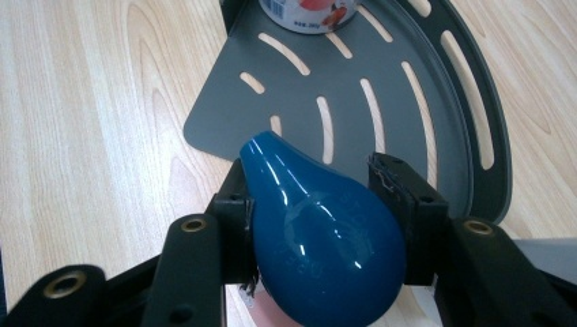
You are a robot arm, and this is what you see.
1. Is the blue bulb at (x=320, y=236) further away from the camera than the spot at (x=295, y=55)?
Nope
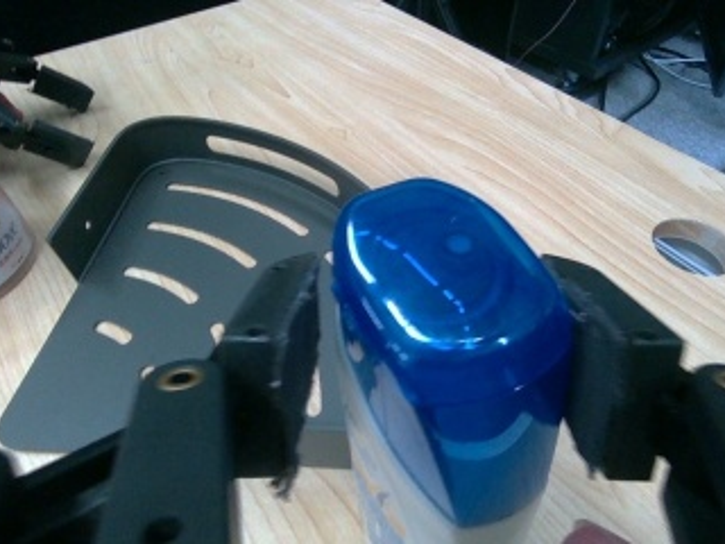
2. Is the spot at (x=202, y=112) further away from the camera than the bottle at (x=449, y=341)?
Yep
